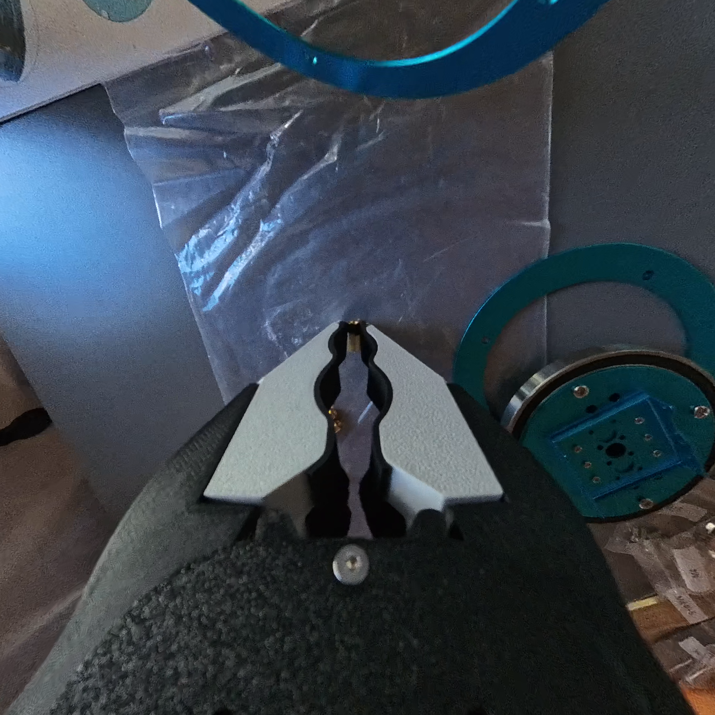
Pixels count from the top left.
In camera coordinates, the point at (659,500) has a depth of 14.5 centimetres.
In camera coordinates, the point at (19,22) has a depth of 12.7 centimetres.
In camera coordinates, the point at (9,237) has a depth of 15.9 centimetres.
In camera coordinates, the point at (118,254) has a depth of 15.6 centimetres.
